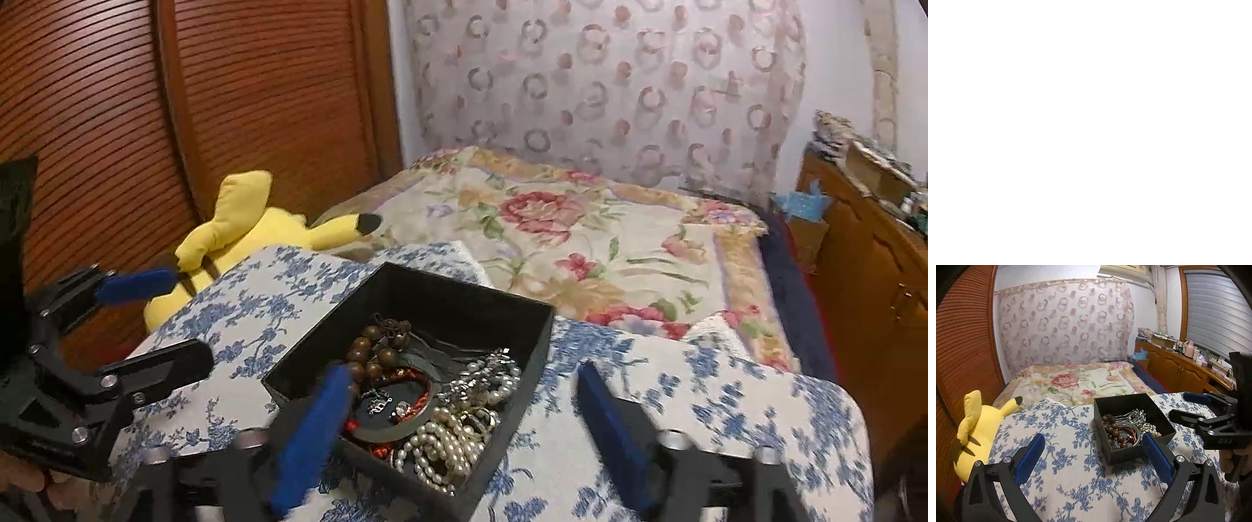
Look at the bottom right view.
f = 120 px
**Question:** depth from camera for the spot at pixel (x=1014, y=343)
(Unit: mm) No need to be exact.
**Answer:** 1539 millimeters

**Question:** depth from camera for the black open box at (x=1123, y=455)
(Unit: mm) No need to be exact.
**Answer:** 170 millimeters

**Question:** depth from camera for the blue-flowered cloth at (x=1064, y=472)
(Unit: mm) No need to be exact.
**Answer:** 178 millimeters

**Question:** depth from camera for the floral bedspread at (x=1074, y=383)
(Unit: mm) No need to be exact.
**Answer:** 1022 millimeters

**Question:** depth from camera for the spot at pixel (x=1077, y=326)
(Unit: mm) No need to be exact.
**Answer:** 1686 millimeters

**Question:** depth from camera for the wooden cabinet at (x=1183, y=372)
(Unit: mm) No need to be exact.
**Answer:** 1169 millimeters

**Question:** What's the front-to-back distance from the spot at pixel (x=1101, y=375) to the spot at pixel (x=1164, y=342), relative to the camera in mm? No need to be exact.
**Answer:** 219 millimeters

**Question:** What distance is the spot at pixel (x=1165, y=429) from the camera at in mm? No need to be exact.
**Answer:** 205 millimeters

